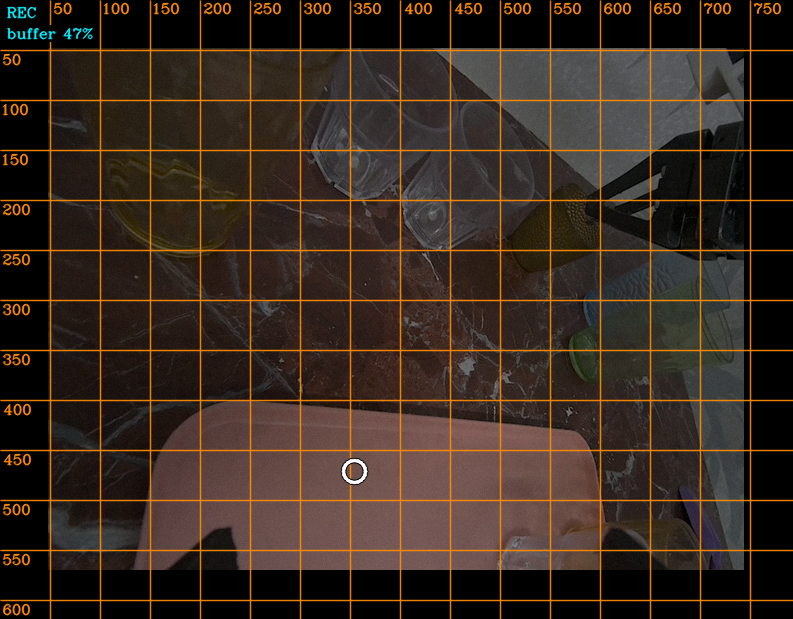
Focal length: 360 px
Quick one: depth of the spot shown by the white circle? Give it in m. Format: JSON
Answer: {"value_m": 0.231}
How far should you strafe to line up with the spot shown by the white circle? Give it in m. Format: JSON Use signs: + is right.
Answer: {"right_m": -0.041}
